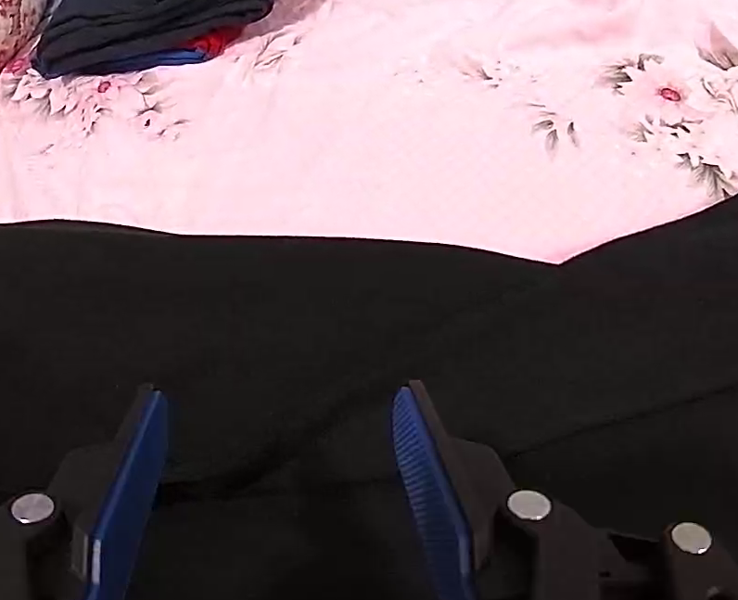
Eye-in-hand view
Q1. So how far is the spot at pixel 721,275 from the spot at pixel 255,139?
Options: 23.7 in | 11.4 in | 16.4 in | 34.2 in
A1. 11.4 in

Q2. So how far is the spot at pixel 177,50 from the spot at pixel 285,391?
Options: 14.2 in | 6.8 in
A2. 14.2 in

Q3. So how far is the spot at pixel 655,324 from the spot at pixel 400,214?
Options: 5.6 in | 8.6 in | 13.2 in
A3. 5.6 in

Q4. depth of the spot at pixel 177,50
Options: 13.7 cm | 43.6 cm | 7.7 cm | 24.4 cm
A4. 43.6 cm

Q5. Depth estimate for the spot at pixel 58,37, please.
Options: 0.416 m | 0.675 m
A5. 0.416 m

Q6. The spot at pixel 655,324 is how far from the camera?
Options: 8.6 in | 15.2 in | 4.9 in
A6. 8.6 in

